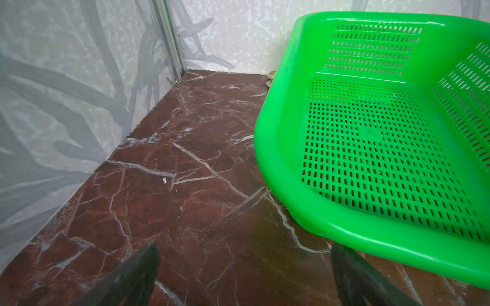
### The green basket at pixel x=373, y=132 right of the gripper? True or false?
true

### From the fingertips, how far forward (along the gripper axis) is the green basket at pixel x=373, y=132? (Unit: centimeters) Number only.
16.7

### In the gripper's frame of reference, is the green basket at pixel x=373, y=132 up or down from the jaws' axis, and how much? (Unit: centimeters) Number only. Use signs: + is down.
-0.2

